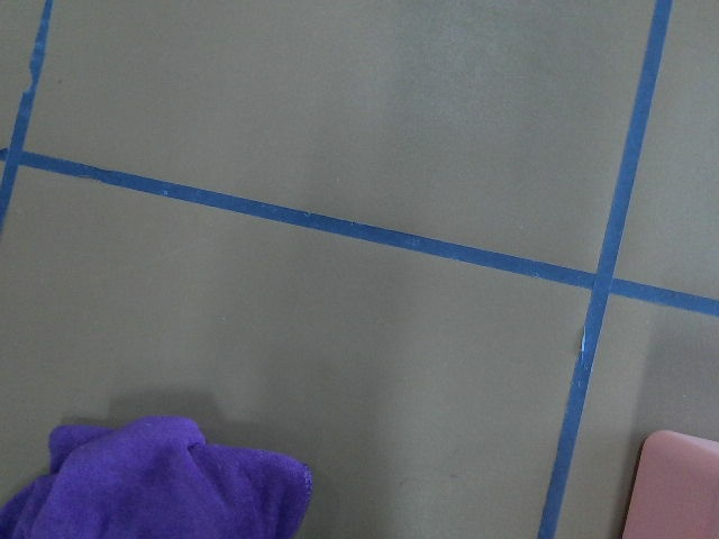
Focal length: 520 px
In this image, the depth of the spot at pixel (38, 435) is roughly 13.9 inches.
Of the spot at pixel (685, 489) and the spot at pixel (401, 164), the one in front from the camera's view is the spot at pixel (685, 489).
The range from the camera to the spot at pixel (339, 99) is 13.4 inches.
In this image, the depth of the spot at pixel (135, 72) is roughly 13.9 inches.
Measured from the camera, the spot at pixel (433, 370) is 13.0 inches away.
